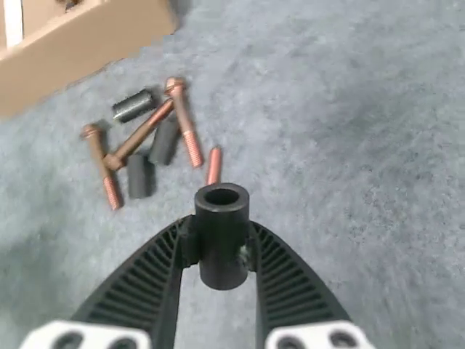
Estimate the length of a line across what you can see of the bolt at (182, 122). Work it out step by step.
Actual span: about 7.5 cm
Edge pixels: (172, 77), (193, 166)
Span in pixels = sqrt((193 - 172)^2 + (166 - 77)^2) = 91 px
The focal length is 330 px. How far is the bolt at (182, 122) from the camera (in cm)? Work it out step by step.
Distance from the camera = focal length * actual span / span in pixels = 330 * 7.5 / 91 = 27.2 cm
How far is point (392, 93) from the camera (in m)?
0.256
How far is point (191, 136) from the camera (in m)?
0.269
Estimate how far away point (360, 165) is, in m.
0.255
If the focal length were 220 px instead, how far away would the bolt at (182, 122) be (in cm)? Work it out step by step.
Distance from the camera = focal length * actual span / span in pixels = 220 * 7.5 / 91 = 18.1 cm
